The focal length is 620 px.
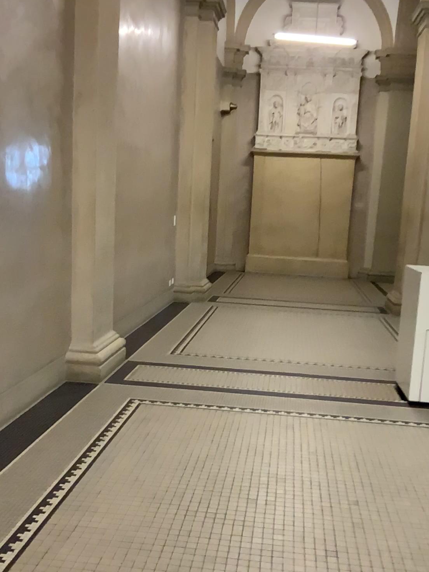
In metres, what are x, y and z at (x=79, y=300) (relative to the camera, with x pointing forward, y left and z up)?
(4.87, 1.05, -0.12)

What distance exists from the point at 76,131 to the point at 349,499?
323cm

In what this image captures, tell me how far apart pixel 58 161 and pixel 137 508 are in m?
2.60

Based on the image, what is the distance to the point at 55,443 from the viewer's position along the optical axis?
3.55 meters

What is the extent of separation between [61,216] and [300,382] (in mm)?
2194

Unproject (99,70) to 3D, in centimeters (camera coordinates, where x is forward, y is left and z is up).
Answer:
(479, 87, 163)

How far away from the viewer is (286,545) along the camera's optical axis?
254cm

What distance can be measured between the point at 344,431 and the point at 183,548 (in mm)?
1730

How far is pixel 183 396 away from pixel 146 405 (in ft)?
1.08

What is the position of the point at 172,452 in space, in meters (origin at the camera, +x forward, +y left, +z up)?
(3.48, 0.24, -0.94)

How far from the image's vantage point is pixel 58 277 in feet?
15.1

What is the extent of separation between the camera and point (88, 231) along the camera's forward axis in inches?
192

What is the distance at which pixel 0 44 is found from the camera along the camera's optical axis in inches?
136

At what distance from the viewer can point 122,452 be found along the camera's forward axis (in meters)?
3.45

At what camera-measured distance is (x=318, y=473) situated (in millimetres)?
3285

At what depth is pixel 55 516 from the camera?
8.94 ft

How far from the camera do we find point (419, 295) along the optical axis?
14.9 ft
